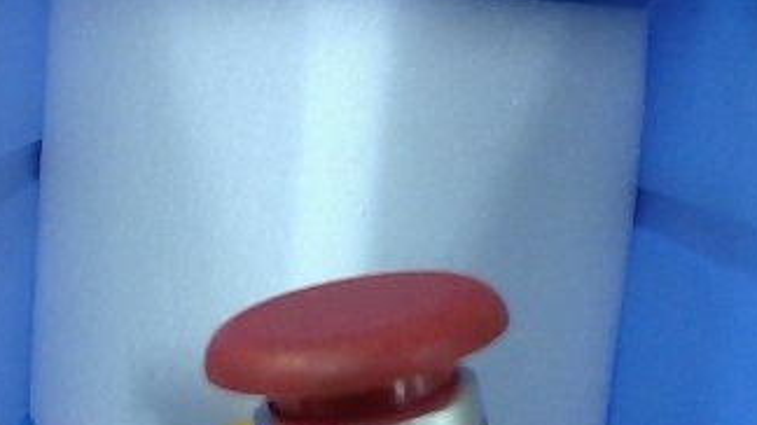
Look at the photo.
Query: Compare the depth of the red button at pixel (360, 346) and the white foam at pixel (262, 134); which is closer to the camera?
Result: The red button.
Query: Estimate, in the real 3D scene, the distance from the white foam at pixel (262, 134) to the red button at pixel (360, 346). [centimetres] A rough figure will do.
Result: 18 cm.
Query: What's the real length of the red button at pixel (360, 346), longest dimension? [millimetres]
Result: 42 mm.
